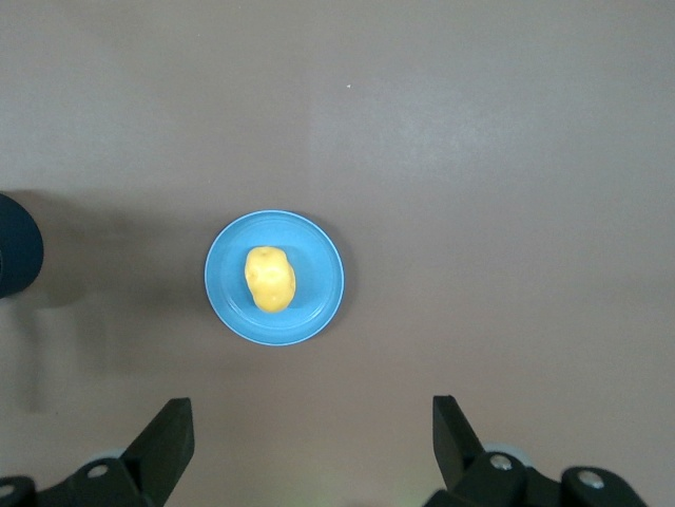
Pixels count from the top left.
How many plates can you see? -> I can see one plate.
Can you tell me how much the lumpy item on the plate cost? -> No, I can't tell what it cost from the photo.
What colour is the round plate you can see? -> The plate is blue.
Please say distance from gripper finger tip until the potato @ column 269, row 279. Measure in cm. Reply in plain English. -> Measured from the fingertips, the potato @ column 269, row 279 is 38.5 cm away.
